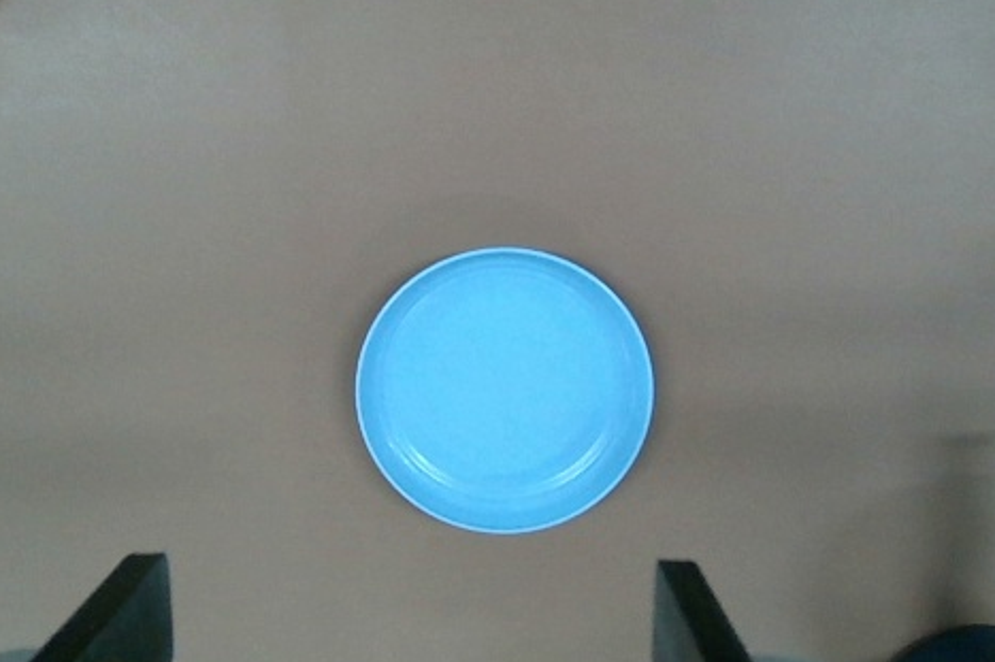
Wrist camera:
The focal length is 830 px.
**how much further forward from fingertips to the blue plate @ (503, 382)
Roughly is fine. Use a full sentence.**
Moving straight along its axis, the tool tip reaches the level of the blue plate @ (503, 382) after 16 in.

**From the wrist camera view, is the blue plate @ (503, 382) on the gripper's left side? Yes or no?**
no

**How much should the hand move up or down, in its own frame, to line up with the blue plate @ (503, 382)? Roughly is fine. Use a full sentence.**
The gripper's vertical error to the blue plate @ (503, 382), expressed in its own frame, is 2 in down.

